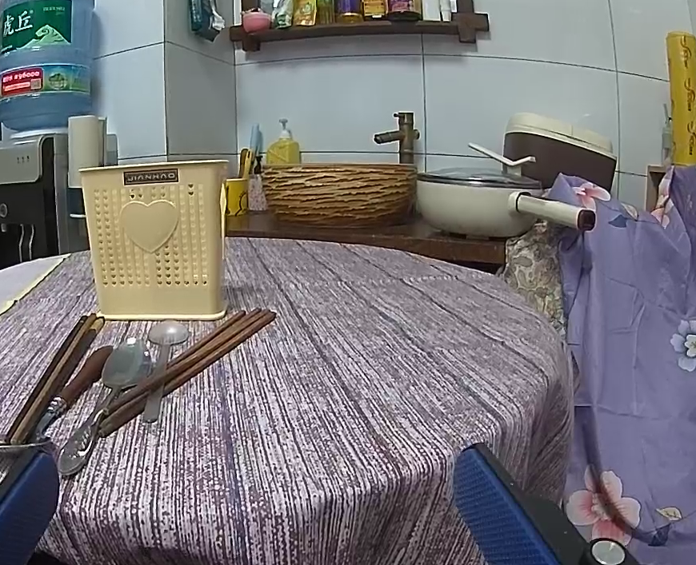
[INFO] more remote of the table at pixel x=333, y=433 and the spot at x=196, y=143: spot at x=196, y=143
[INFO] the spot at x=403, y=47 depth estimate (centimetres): 133
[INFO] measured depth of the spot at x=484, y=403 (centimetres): 32
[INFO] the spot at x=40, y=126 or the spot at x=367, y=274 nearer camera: spot at x=367, y=274
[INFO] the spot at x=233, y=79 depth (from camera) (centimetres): 143
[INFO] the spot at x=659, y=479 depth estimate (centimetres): 66
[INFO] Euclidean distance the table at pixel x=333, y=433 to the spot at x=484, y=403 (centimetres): 11
